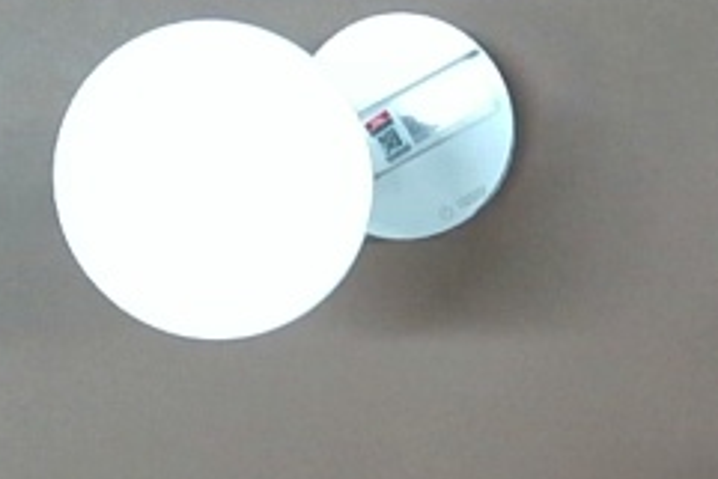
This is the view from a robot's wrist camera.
Prompt: For a 0.08 m opening, is the white round disc at pixel x=210, y=156 narrow enough? Answer yes or no.
Response: No

Prompt: i need the depth for the white round disc at pixel x=210, y=156
Tell me briefly.
Response: Roughly 0.427 m.

